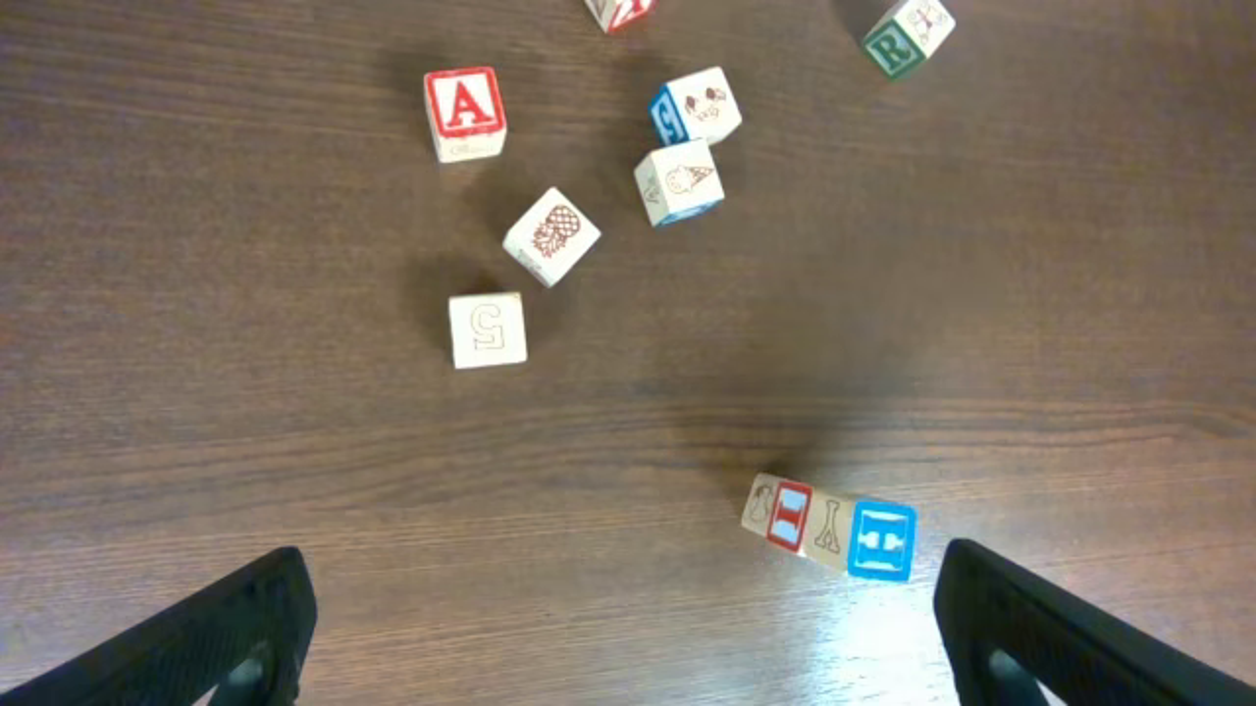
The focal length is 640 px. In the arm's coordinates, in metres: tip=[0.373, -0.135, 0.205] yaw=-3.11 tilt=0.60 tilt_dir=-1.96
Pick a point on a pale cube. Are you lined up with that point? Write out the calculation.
Pale cube: pixel (485, 314)
Where the gripper would land if it went straight down: (504, 462)
Offset right in the picture ≈ -0.013 m
Offset up in the picture ≈ 0.065 m
Picture right, in the arm's axes = (cos(yaw), sin(yaw)) = (cos(-3.11), sin(-3.11)) = (-1.000, -0.032)
Picture up, in the arm's axes = (-sin(yaw), cos(yaw)) = (0.032, -1.000)
Move = offset right · picture right + offset up · picture up = -0.013 · (-1.000, -0.032) + 0.065 · (0.032, -1.000) = (0.015, -0.065) m
New position = tip + move = (0.373, -0.135) + (0.015, -0.065) = (0.388, -0.200) m
Distance to move = √(0.015² + (-0.065)²) = 0.067 m
Lined up (within 0.02 m)? 0.067 ≥ 0.02, so no
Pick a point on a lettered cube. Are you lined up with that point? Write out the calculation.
Lettered cube: pixel (552, 236)
Where the gripper would land if it went straight down: (504, 462)
Offset right in the picture ≈ 0.015 m
Offset up in the picture ≈ 0.103 m
Picture right, in the arm's axes = (cos(yaw), sin(yaw)) = (cos(-3.11), sin(-3.11)) = (-1.000, -0.032)
Picture up, in the arm's axes = (-sin(yaw), cos(yaw)) = (0.032, -1.000)
Move = offset right · picture right + offset up · picture up = 0.015 · (-1.000, -0.032) + 0.103 · (0.032, -1.000) = (-0.012, -0.103) m
New position = tip + move = (0.373, -0.135) + (-0.012, -0.103) = (0.361, -0.238) m
Distance to move = √((-0.012)² + (-0.103)²) = 0.104 m
Lined up (within 0.02 m)? 0.104 ≥ 0.02, so no
